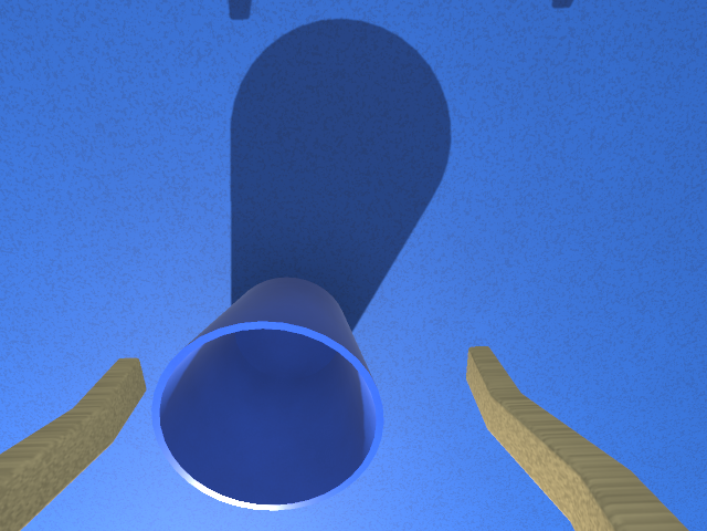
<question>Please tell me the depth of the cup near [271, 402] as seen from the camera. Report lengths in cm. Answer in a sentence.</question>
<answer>That's 23.8 cm.</answer>
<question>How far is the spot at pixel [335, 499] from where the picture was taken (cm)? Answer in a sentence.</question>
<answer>The spot at pixel [335, 499] sits about 29.2 cm away.</answer>
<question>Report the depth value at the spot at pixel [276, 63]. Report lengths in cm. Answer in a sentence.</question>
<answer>I'd say 20.2 cm.</answer>
